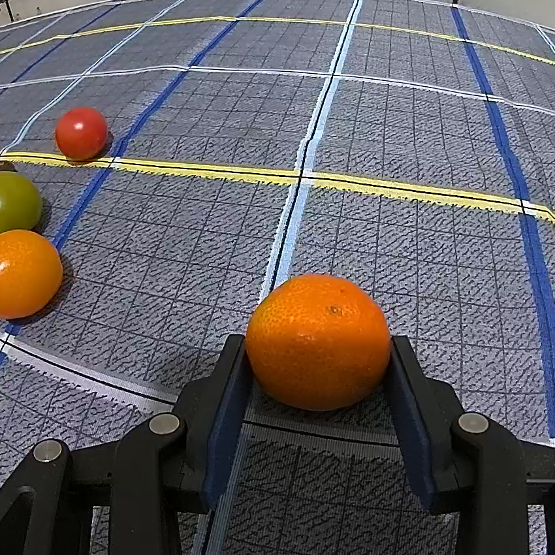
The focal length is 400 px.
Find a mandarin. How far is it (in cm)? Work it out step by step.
Pixel: (319, 341)
Edges: (245, 343), (390, 343)
Size in the image = 390 - 245 = 145 px
Actual size ≈ 3.9 cm
Depth = focal length · actual size / size in the image = 400 · 3.9 / 145 = 10.8 cm
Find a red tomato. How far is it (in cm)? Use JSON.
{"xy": [81, 133], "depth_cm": 17.9}
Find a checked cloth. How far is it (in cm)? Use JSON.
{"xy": [450, 168], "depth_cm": 18.8}
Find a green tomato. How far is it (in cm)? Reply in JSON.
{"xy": [7, 205], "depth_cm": 13.9}
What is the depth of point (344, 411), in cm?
11.6
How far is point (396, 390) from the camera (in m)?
0.10
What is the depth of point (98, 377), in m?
0.12
